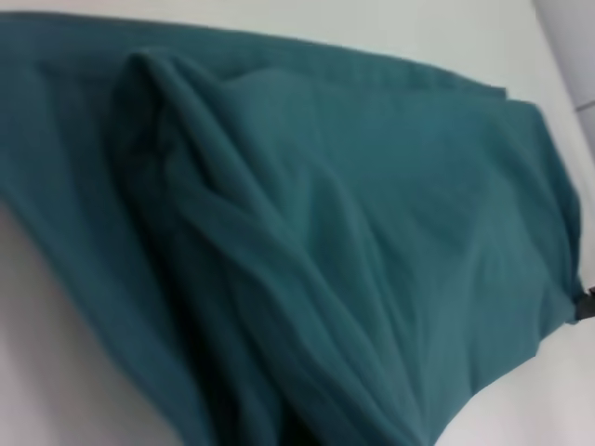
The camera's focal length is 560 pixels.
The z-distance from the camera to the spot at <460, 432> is 33.0 cm.
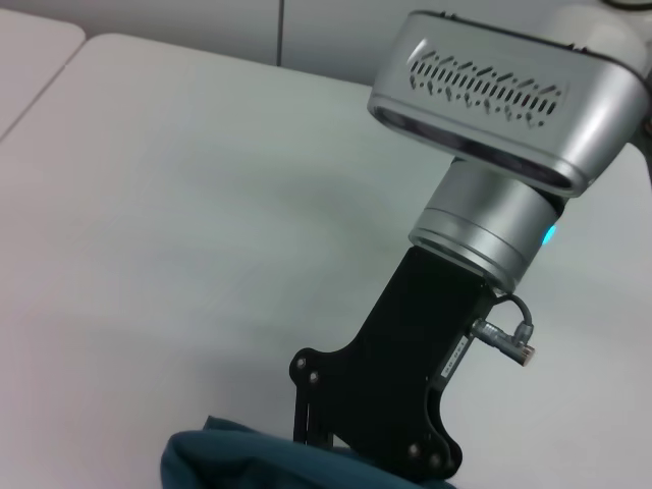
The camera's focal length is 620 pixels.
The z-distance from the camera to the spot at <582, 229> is 54.8 cm.
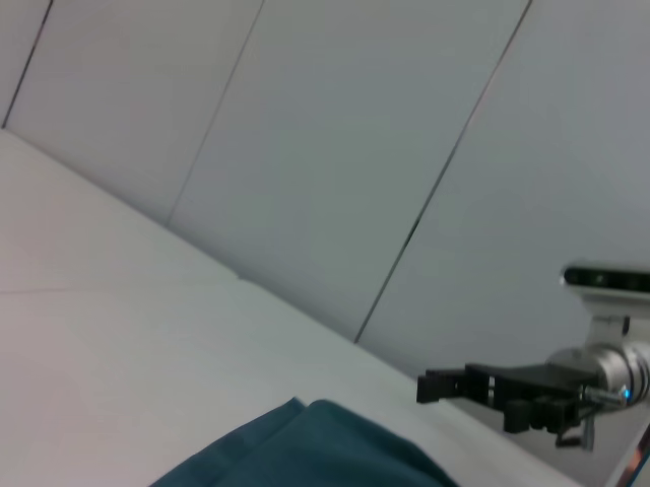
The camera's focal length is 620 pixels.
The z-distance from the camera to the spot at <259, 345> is 72.2 cm.
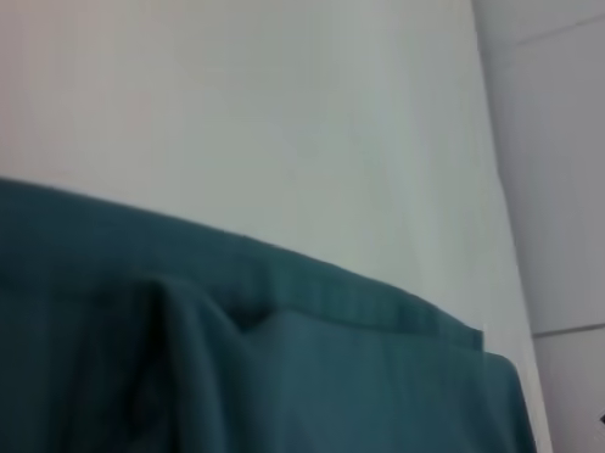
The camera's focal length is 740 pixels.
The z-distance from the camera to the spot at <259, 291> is 28.9 cm.
